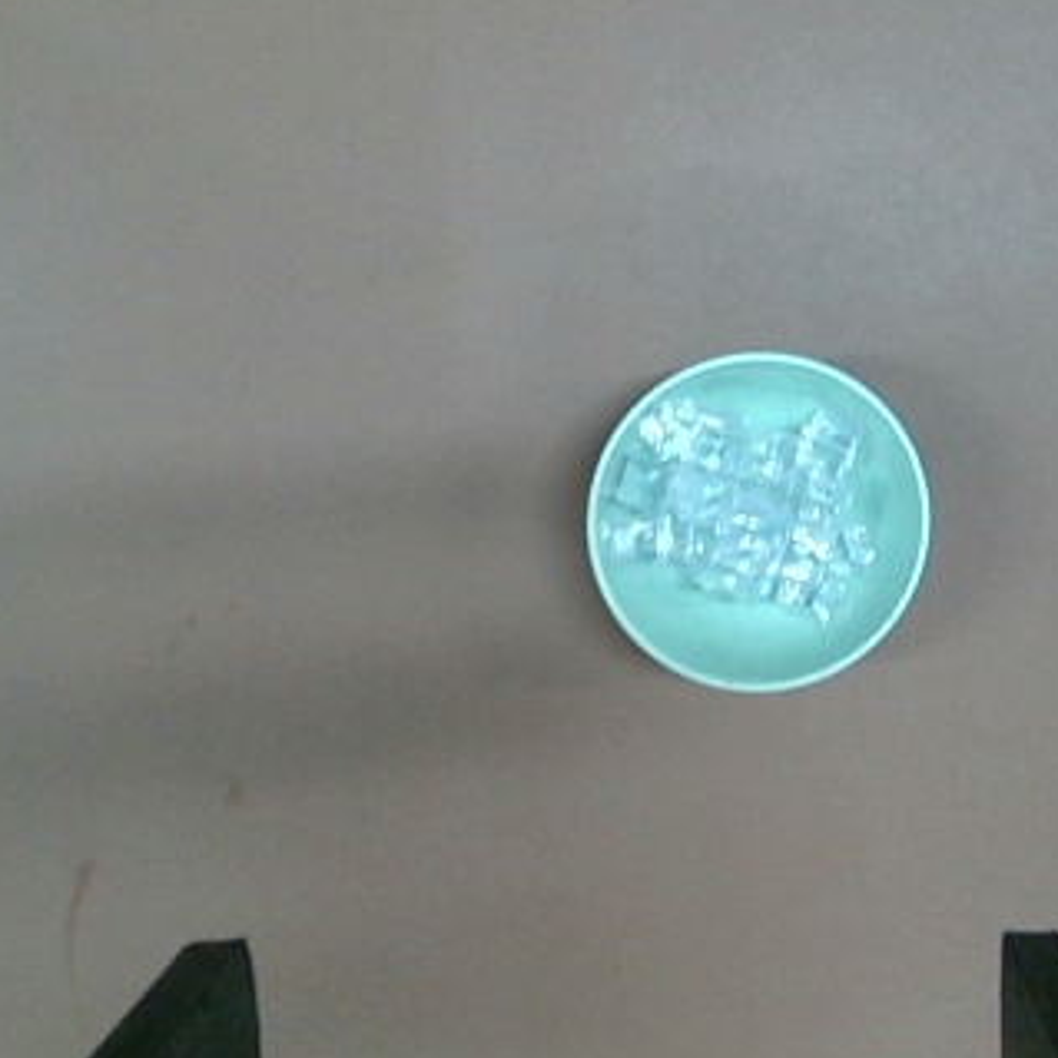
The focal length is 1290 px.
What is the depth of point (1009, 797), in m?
0.581
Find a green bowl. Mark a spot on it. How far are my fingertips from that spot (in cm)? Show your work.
Where the fingertips would meet: at (629, 960), depth ~ 16.4 cm
Green bowl: at (724, 645), depth ~ 53.6 cm
Forward = object depth - fingertip depth = 53.6 - 16.4 = 37.2 cm
Right of the fingertips ~ 1.5 cm
Down from the fingertips ~ 0.4 cm
Total distance = sqrt(forward**2 + right**2 + down**2) = sqrt(37.2**2 + 1.5**2 + 0.4**2) = 37.2 cm
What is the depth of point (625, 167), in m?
0.535
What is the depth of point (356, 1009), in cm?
58.5
